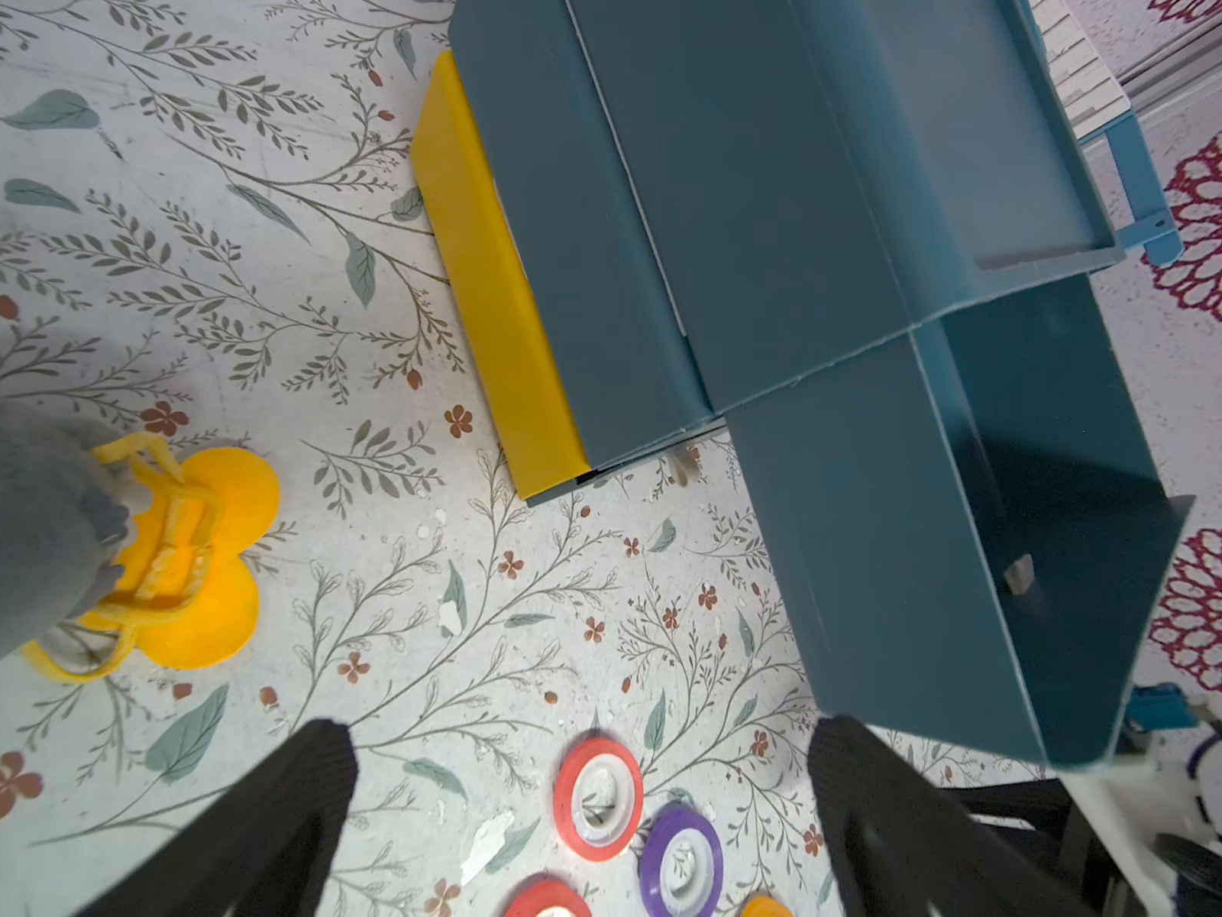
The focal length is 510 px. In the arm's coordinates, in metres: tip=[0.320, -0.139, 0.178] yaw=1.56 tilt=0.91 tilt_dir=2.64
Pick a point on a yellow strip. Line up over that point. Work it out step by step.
Yellow strip: at (536, 431)
Spot straight below the gripper: (399, 675)
Gap right in the image ~ 0.044 m
Gap up in the image ~ 0.104 m
Image right, in the arm's axes = (cos(yaw), sin(yaw)) = (cos(1.56), sin(1.56)) = (0.011, 1.000)
Image up, in the arm's axes = (-sin(yaw), cos(yaw)) = (-1.000, 0.011)
Move = gap right * image right + gap up * image up = 0.044 * (0.011, 1.000) + 0.104 * (-1.000, 0.011) = (-0.104, 0.045) m
New position = tip + move = (0.320, -0.139) + (-0.104, 0.045) = (0.216, -0.094) m
Length of the move = sqrt((-0.104)**2 + 0.045**2) = 0.113 m
Already lined up (within 0.02 m)? 0.113 >= 0.02, so no
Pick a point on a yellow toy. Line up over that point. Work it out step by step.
Yellow toy: at (180, 609)
Spot straight below the gripper: (399, 675)
Gap right in the image ~ -0.083 m
Gap up in the image ~ 0.026 m
Image right, in the arm's axes = (cos(yaw), sin(yaw)) = (cos(1.56), sin(1.56)) = (0.011, 1.000)
Image up, in the arm's axes = (-sin(yaw), cos(yaw)) = (-1.000, 0.011)
Move = gap right * image right + gap up * image up = -0.083 * (0.011, 1.000) + 0.026 * (-1.000, 0.011) = (-0.027, -0.083) m
New position = tip + move = (0.320, -0.139) + (-0.027, -0.083) = (0.293, -0.222) m
Length of the move = sqrt((-0.027)**2 + (-0.083)**2) = 0.087 m
Already lined up (within 0.02 m)? 0.087 >= 0.02, so no
